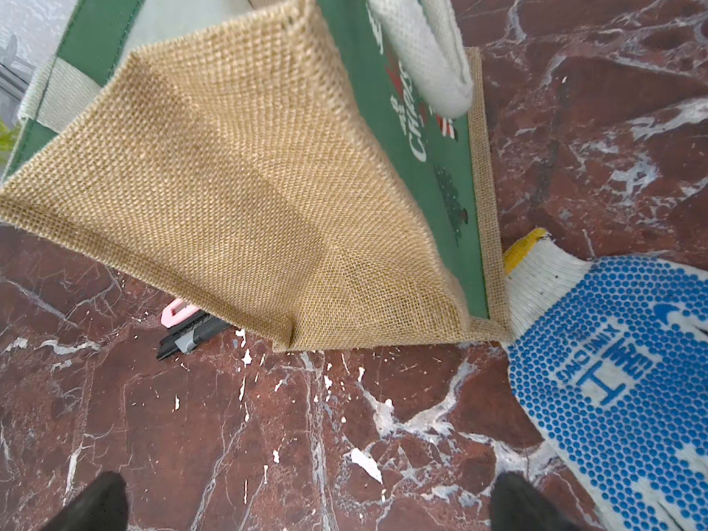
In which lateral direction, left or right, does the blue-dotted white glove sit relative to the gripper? The answer is right.
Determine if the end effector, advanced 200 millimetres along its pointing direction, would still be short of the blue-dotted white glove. no
